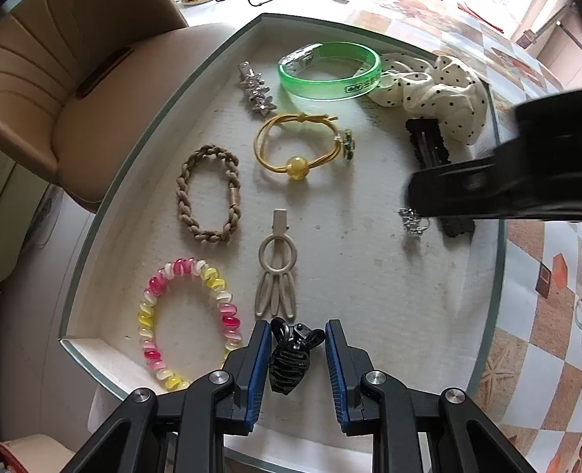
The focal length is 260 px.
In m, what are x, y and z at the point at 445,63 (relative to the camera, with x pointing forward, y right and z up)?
(0.144, 0.117, 0.139)

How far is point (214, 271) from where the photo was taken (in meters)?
0.127

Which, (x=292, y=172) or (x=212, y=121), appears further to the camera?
(x=212, y=121)

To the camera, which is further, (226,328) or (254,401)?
(226,328)

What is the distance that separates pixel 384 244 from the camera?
0.452ft

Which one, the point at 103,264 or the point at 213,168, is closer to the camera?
the point at 103,264

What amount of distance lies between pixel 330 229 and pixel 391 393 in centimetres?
9.2

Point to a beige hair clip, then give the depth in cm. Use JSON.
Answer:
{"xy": [275, 267], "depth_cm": 13.3}

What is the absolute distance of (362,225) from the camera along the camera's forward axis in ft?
0.462

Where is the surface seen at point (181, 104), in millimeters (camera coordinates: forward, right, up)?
(145, -71, 88)

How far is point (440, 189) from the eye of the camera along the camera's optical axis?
3.20 inches

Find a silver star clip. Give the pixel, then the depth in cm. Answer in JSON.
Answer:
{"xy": [255, 91], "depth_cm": 16.7}

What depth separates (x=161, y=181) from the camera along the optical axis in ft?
0.491

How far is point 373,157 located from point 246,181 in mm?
80

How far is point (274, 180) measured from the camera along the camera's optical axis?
0.150 metres

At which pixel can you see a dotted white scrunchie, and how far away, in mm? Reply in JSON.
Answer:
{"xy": [435, 91], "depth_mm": 129}

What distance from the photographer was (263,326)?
11.3cm

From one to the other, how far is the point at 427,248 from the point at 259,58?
0.199m

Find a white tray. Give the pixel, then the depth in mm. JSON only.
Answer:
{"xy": [380, 276], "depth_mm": 133}

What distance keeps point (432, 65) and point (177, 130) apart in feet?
0.664

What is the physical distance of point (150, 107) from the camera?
343 millimetres

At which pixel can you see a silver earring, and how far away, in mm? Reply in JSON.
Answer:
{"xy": [412, 221], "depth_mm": 140}

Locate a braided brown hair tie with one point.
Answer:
(208,194)
